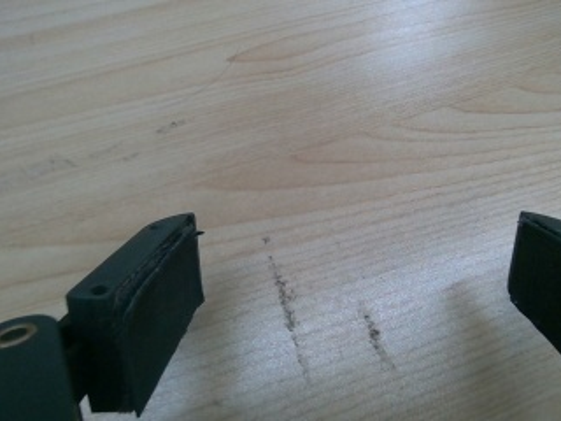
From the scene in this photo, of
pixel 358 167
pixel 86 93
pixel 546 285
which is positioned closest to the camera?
pixel 546 285

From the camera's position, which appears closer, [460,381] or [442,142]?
[460,381]

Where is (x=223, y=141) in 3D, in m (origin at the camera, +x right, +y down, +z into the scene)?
(-0.020, -0.025, 0.138)

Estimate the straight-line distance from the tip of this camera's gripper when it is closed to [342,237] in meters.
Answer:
0.006

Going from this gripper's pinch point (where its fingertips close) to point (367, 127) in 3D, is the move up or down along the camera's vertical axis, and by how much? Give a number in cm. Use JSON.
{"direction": "up", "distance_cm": 3.7}

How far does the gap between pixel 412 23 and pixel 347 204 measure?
97mm

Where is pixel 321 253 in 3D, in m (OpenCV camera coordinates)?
(0.013, 0.013, 0.115)

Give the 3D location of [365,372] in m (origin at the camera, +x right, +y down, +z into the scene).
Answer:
(0.022, 0.043, 0.098)

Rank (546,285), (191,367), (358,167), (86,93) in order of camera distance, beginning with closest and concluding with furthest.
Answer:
(546,285)
(191,367)
(358,167)
(86,93)

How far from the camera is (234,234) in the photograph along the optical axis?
120 mm

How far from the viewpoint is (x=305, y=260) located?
0.114m

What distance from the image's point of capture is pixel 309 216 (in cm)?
12.1

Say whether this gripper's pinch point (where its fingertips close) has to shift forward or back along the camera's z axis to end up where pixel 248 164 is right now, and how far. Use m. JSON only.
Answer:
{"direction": "forward", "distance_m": 0.021}

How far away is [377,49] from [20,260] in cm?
14.9

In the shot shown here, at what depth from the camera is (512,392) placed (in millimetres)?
92

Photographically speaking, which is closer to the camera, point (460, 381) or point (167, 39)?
point (460, 381)

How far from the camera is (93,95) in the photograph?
153mm

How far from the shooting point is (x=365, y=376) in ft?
0.320

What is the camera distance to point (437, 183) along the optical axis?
12.3 cm

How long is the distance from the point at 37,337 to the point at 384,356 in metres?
0.078

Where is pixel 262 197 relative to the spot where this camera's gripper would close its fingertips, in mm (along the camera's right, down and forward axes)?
(-26, -11, 15)

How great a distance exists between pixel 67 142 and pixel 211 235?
2.65 inches

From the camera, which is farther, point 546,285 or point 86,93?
point 86,93

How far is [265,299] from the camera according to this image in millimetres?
110

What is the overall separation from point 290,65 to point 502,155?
0.288 ft

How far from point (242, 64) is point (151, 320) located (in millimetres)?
116

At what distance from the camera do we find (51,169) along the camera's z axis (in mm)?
137
